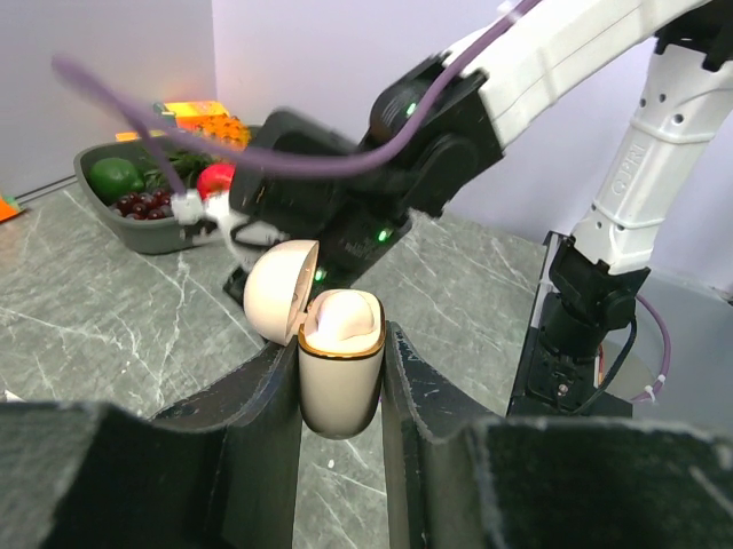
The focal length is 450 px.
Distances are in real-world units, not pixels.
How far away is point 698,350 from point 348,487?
50.1cm

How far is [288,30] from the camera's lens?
78.8 centimetres

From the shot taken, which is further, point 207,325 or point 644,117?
point 207,325

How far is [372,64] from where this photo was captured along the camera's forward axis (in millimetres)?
755

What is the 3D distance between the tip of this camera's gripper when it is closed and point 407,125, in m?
0.162

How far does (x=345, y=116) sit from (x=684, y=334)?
2.107ft

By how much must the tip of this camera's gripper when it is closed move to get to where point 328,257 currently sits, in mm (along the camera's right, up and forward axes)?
(-20, 31, 167)

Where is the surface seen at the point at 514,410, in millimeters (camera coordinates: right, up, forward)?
(157, -139, 469)

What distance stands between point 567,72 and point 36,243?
63.6 cm

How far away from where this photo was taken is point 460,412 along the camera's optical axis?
0.078 metres

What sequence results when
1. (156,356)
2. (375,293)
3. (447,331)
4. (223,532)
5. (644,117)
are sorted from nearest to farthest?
(223,532)
(644,117)
(156,356)
(447,331)
(375,293)

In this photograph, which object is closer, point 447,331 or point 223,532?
point 223,532

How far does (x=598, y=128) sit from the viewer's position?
66.2cm

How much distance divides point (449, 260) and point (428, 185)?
1.332ft

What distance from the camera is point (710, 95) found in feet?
1.088

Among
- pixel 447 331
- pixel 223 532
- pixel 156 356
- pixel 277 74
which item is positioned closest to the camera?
pixel 223 532

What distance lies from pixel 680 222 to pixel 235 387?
2.605 ft

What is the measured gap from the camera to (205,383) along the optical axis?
1.460 feet

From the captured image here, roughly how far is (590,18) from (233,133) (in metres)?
0.577

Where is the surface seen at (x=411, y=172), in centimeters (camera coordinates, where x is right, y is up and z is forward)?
(2.9, 6.5, 27.5)

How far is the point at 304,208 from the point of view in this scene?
276 millimetres

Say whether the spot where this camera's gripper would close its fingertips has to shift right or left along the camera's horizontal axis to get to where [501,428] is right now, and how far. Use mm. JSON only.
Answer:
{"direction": "right", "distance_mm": 16}

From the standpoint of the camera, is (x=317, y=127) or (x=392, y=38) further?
(x=392, y=38)

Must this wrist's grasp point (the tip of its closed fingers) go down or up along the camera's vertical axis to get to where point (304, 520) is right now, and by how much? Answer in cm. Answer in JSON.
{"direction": "down", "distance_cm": 17.8}

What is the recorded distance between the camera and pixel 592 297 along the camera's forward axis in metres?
0.451

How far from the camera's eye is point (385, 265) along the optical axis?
25.26 inches

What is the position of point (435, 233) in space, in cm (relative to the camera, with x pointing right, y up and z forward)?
(11.5, 7.1, 72.9)
